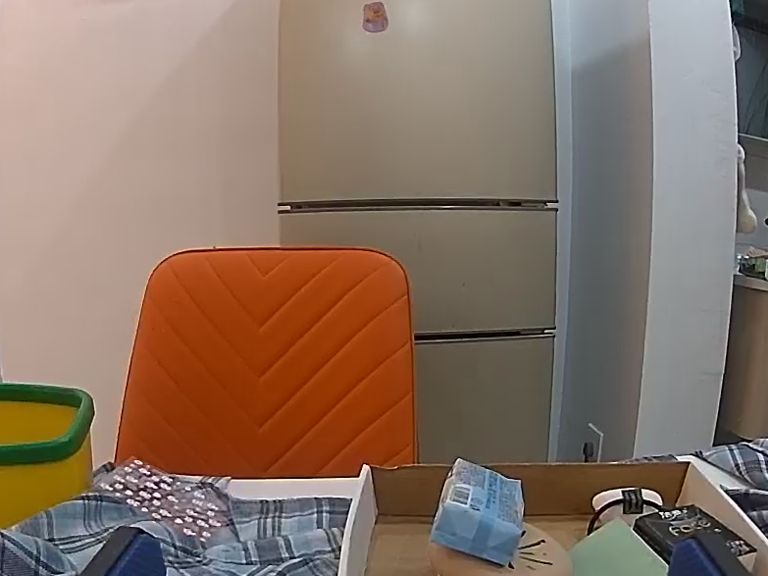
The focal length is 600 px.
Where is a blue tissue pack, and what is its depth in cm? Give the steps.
Location: (477, 520)
Edge pixels: (440, 498), (523, 526)
Size in the image = sqrt((523 - 440)^2 + (526 - 498)^2) = 88 px
True size ≈ 4.4 cm
Depth = focal length * true size / size in the image = 600 * 4.4 / 88 = 30.0 cm
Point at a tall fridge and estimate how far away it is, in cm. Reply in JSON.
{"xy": [417, 78], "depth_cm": 100.4}
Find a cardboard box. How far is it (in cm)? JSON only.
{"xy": [395, 502], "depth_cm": 41.2}
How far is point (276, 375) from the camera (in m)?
0.68
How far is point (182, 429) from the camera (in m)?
0.69
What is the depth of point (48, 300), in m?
1.48
